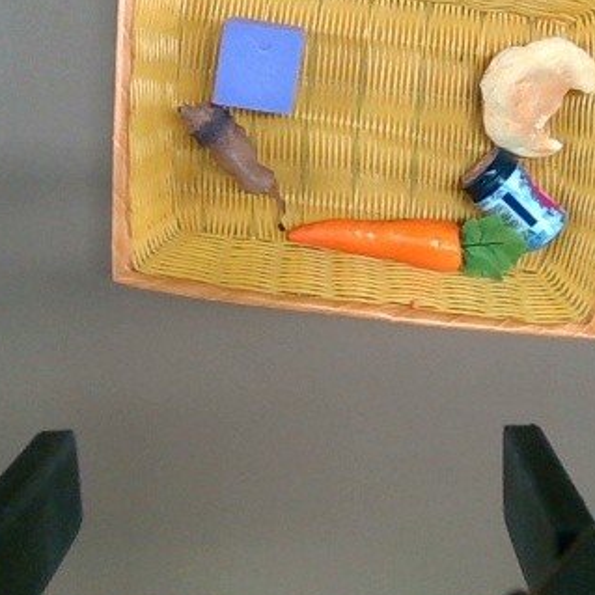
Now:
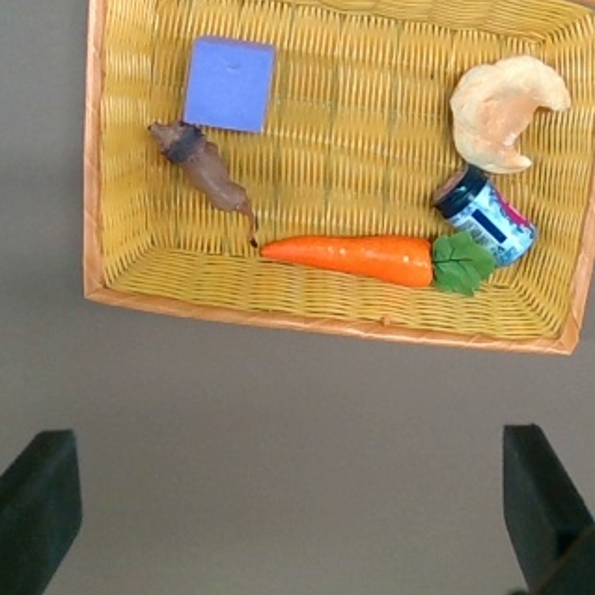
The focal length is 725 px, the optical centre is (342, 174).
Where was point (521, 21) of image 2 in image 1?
[552, 3]
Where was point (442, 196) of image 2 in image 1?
[472, 180]
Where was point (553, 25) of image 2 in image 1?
[584, 6]
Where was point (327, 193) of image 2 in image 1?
[355, 176]
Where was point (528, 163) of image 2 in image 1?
[559, 146]
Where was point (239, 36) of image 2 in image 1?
[267, 18]
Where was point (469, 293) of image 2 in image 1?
[497, 278]
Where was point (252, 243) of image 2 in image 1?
[279, 227]
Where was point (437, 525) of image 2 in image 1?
[463, 511]
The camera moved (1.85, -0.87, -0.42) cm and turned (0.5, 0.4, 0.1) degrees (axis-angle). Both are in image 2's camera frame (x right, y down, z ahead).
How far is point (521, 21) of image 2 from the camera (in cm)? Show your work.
Same point in image 1: (552, 3)
Lens distortion: small
With the camera's turn undone = (552, 3) rotated by (-0.5, -0.4, -0.1) degrees = (546, 10)
Parallax in x = 546 - 521 = 25 px
Pixels from centre = 546 - 342 = 204 px
Depth = (focal length * move right - pixels from centre * move ahead) / parallax = (725 * 1.85 - 204 * (-0.42)) / 25 = (1341.25 - (-85.68)) / 25 = 1426.93 / 25 = 57.1 cm
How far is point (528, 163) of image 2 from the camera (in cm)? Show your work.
Same point in image 1: (559, 146)
Lens distortion: small
With the camera's turn undone = (559, 146) rotated by (-0.5, -0.4, -0.1) degrees = (553, 152)
Parallax in x = 553 - 528 = 25 px
Pixels from centre = 553 - 342 = 211 px
Depth = (focal length * move right - pixels from centre * move ahead) / parallax = (725 * 1.85 - 211 * (-0.42)) / 25 = (1341.25 - (-88.62)) / 25 = 1429.87 / 25 = 57.2 cm
